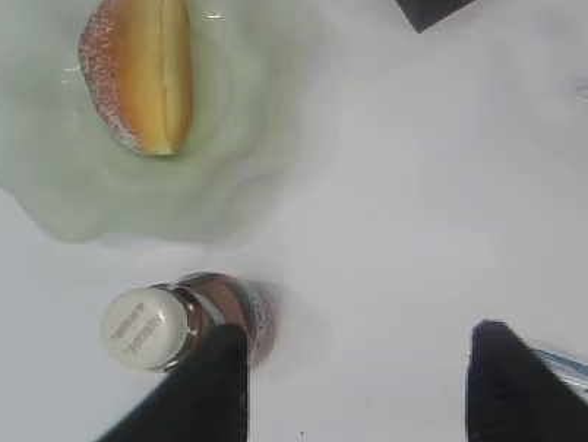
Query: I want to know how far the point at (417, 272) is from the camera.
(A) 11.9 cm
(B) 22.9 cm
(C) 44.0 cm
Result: C
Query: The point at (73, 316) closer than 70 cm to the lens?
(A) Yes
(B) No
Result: A
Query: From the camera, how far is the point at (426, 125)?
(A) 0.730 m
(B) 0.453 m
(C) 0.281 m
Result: B
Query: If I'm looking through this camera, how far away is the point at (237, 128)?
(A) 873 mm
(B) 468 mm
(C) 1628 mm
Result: B
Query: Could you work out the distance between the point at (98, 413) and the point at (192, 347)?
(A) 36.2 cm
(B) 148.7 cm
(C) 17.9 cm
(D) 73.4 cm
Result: C
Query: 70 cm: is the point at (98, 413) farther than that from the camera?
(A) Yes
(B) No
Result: B
